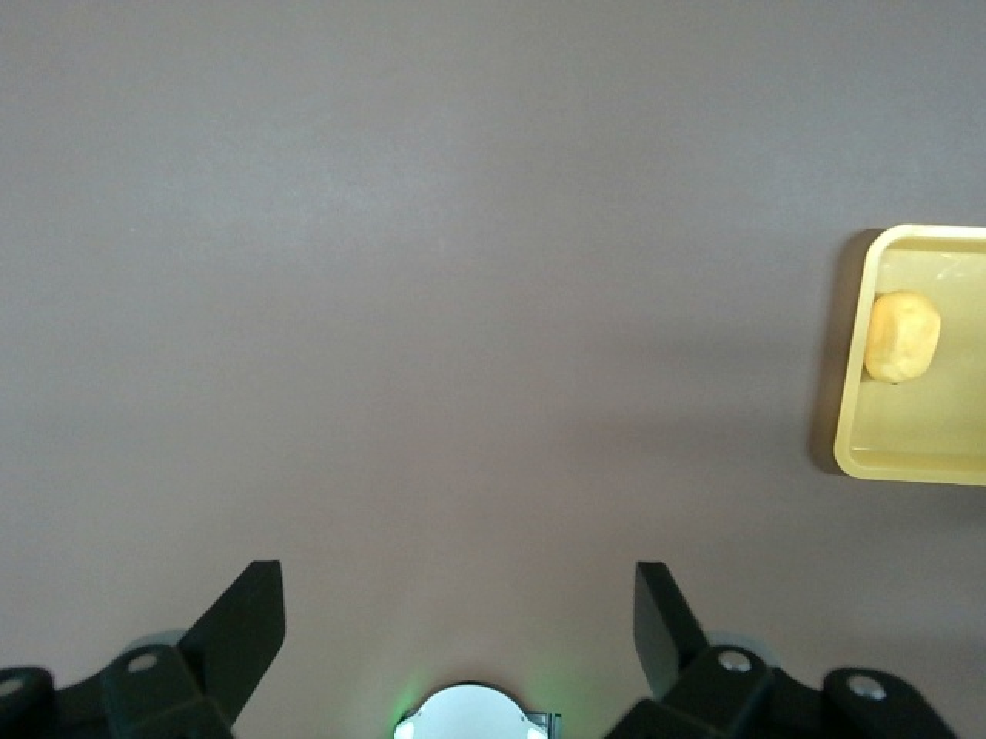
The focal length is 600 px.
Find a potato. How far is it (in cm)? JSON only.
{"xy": [903, 336], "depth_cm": 57.1}
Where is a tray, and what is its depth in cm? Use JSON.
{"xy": [925, 462], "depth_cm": 62.3}
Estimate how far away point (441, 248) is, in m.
0.614
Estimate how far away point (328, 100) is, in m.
0.594
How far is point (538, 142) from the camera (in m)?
0.590
